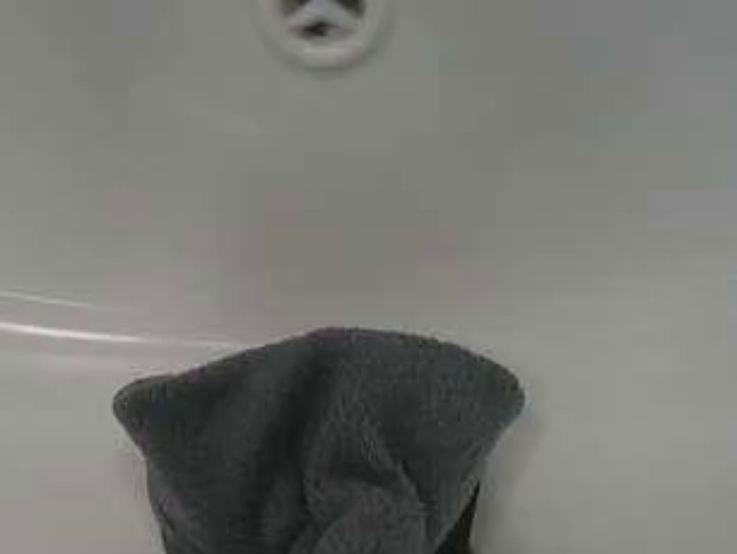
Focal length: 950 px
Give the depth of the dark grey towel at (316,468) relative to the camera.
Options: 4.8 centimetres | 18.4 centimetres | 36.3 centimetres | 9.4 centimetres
18.4 centimetres
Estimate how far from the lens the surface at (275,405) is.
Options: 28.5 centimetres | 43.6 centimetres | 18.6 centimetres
18.6 centimetres
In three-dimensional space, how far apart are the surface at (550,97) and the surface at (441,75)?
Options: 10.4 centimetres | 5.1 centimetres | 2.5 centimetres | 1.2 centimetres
2.5 centimetres
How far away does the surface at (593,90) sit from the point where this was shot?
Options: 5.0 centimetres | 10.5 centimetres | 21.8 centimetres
21.8 centimetres
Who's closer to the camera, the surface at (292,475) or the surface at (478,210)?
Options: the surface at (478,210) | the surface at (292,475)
the surface at (292,475)
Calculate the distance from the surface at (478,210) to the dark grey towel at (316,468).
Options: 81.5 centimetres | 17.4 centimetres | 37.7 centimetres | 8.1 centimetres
8.1 centimetres
